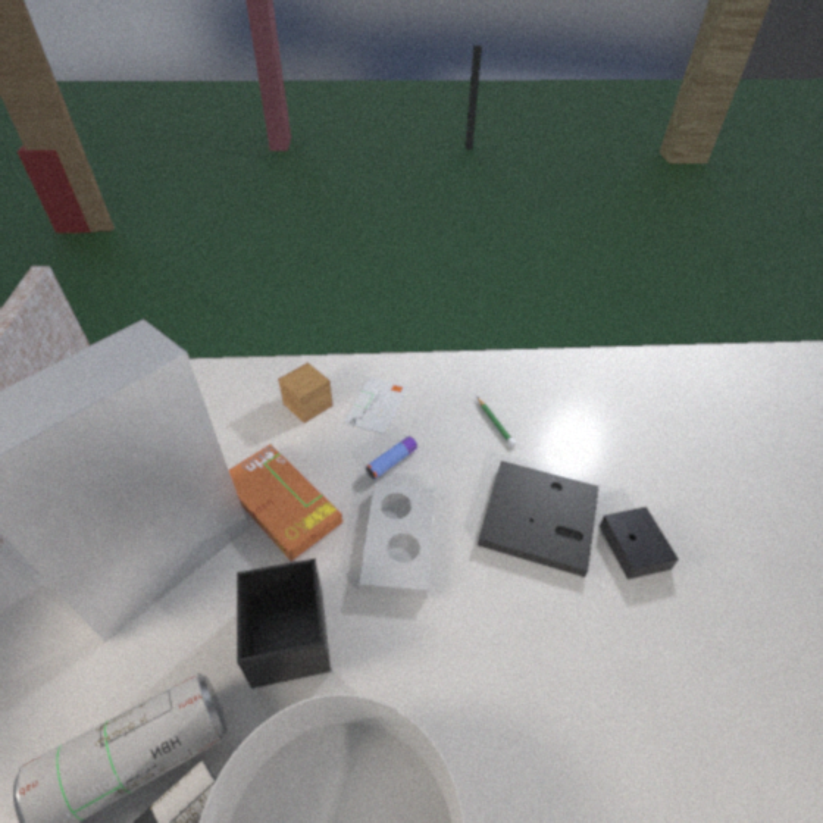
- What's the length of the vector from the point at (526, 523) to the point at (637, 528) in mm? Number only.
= 109
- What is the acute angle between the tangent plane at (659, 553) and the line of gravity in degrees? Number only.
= 90
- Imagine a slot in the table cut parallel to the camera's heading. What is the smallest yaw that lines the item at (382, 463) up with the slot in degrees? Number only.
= 46
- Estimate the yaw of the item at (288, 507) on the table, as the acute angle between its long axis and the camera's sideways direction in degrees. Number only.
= 46
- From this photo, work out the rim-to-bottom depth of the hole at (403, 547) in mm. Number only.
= 9
